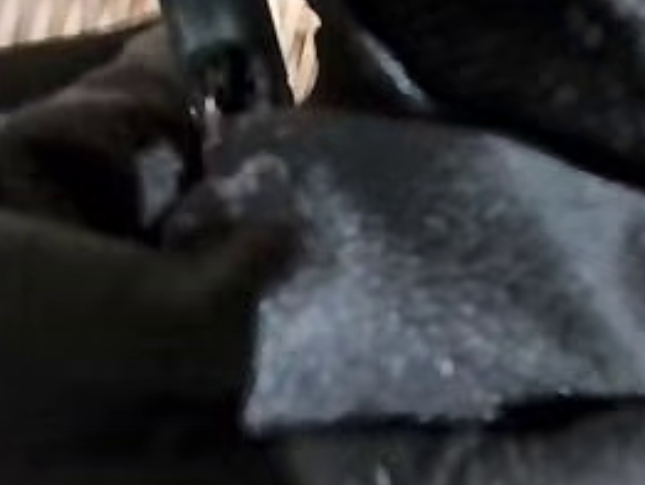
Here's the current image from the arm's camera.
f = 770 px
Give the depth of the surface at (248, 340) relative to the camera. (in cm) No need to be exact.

Approx. 6cm.

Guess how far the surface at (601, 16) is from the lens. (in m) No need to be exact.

Approx. 0.06m.

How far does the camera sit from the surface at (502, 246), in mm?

Approx. 61mm.

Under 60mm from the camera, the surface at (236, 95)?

Nope.

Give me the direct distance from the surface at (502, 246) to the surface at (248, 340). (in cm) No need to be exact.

Approx. 2cm.

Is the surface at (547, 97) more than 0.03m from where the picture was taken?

Yep.

